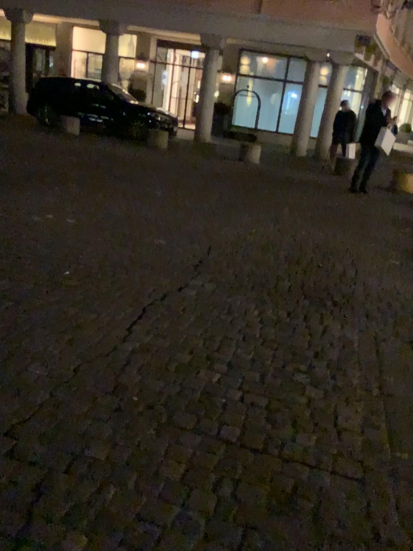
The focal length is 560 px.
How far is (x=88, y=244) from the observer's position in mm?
4309

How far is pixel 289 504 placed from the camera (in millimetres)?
1805

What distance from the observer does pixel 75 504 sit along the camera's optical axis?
1665 mm

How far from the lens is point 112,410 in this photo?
7.14 ft

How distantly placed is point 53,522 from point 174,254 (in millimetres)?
2915

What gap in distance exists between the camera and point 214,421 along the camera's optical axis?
2.21 metres

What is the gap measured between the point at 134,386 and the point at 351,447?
0.91m

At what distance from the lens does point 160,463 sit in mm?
1903

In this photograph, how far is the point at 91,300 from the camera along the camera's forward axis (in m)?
3.23

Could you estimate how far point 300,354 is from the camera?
2930 mm

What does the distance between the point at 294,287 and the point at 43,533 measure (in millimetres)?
2773

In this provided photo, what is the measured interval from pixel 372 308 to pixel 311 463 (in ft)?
6.60

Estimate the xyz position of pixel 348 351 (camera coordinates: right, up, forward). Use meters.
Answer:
(0.78, -0.41, 3.06)

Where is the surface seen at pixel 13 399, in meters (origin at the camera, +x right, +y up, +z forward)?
(-0.73, -0.47, 2.15)

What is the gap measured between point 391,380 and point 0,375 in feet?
5.99

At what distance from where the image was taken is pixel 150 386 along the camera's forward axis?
2392 millimetres

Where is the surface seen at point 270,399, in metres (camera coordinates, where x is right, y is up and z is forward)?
(0.28, -0.54, 2.43)
